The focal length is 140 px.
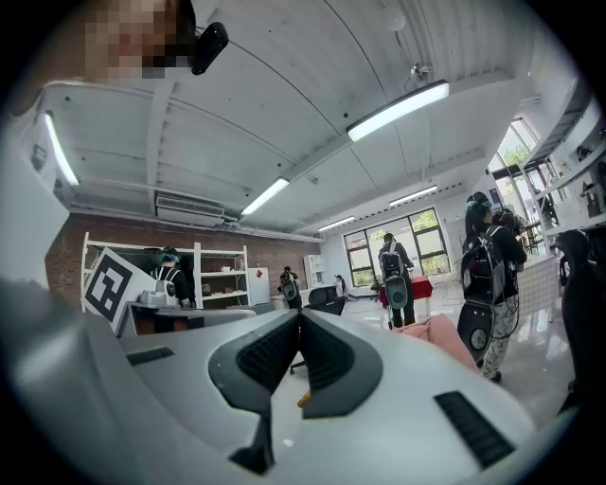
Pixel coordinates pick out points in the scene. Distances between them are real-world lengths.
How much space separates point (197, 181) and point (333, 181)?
2528 mm

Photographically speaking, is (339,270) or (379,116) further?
(339,270)

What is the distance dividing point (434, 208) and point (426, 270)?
6.888ft

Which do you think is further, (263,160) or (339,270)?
(339,270)

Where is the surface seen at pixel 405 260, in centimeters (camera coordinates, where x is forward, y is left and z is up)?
(196.0, -163.1, -31.3)

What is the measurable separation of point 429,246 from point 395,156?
362.5 cm

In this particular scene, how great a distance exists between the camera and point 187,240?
2.707m

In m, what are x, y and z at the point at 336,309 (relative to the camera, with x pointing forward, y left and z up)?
(1.391, -0.357, -0.714)

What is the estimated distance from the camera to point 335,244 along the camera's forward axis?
224.87 inches

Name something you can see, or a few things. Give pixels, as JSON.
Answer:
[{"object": "chair", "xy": [445, 336]}]

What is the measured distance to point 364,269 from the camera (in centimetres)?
529.9

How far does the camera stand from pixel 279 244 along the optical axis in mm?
4711

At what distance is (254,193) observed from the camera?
2.750 meters

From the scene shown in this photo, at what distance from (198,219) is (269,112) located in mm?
2517

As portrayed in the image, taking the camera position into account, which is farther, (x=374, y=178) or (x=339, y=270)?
(x=339, y=270)

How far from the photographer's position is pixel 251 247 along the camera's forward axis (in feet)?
12.856

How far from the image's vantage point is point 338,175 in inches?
99.74

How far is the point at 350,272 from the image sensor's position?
541.9cm
